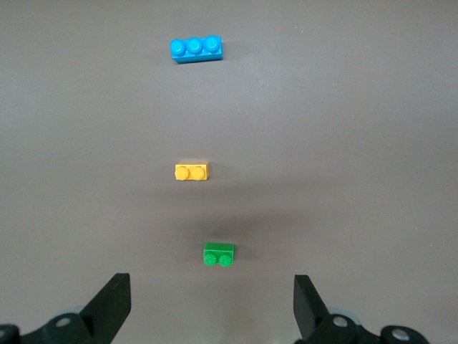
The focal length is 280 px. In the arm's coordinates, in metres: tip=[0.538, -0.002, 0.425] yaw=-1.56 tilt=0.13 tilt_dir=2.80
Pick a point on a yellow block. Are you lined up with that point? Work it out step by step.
Yellow block: pixel (187, 171)
Spot straight below the gripper: (235, 161)
Offset right in the picture ≈ -0.094 m
Offset up in the picture ≈ -0.011 m
Picture right, in the arm's axes = (cos(yaw), sin(yaw)) = (cos(-1.56), sin(-1.56)) = (0.011, -1.000)
Picture up, in the arm's axes = (-sin(yaw), cos(yaw)) = (1.000, 0.011)
Move = offset right × picture right + offset up × picture up = -0.094 × (0.011, -1.000) + (-0.011) × (1.000, 0.011) = (-0.012, 0.094) m
Goal = tip + move = (0.538, -0.002) + (-0.012, 0.094) = (0.526, 0.092) m
Distance to move = √((-0.012)² + 0.094²) = 0.095 m
Lined up (within 0.02 m)? 0.095 ≥ 0.02, so no
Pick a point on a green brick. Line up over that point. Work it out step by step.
Green brick: pixel (217, 252)
Spot straight below the gripper: (235, 161)
Offset right in the picture ≈ -0.040 m
Offset up in the picture ≈ -0.186 m
Picture right, in the arm's axes = (cos(yaw), sin(yaw)) = (cos(-1.56), sin(-1.56)) = (0.011, -1.000)
Picture up, in the arm's axes = (-sin(yaw), cos(yaw)) = (1.000, 0.011)
Move = offset right × picture right + offset up × picture up = -0.040 × (0.011, -1.000) + (-0.186) × (1.000, 0.011) = (-0.186, 0.038) m
Goal = tip + move = (0.538, -0.002) + (-0.186, 0.038) = (0.352, 0.036) m
Distance to move = √((-0.186)² + 0.038²) = 0.190 m
Lined up before moving (within 0.02 m)? 0.190 ≥ 0.02, so no
